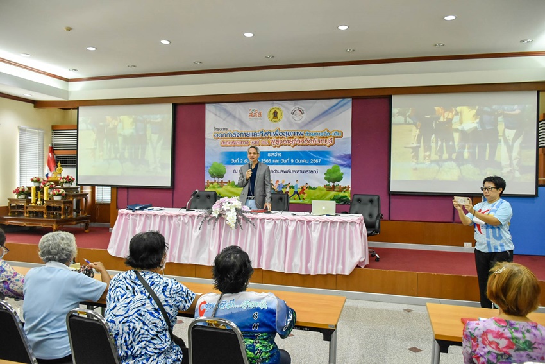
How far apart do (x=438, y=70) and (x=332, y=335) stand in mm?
5472

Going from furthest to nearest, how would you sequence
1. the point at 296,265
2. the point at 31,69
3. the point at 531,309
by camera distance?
the point at 31,69, the point at 296,265, the point at 531,309

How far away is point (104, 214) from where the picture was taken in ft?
28.3

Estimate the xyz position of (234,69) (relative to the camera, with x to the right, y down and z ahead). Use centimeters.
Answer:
(-69, -204, 725)

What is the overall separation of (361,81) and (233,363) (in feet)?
18.8

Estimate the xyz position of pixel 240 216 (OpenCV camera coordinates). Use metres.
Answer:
(-0.38, 0.40, 4.64)

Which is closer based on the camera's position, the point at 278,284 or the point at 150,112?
the point at 278,284

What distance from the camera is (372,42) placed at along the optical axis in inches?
227

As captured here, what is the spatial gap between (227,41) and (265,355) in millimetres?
5024

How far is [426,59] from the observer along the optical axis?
6.36 metres

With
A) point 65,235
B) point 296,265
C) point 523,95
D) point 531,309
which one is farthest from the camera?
point 523,95

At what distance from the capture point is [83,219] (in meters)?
7.66

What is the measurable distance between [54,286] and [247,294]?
0.99m

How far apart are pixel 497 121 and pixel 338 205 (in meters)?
2.77

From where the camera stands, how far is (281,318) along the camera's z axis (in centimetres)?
172

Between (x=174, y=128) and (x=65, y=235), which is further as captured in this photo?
(x=174, y=128)

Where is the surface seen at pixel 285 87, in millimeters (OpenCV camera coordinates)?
(217, -1633, 6934)

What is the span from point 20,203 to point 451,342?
25.3 feet

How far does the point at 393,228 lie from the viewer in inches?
260

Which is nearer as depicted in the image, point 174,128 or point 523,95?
point 523,95

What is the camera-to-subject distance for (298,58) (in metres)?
6.60

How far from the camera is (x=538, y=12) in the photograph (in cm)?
463

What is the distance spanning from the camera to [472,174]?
20.4 feet
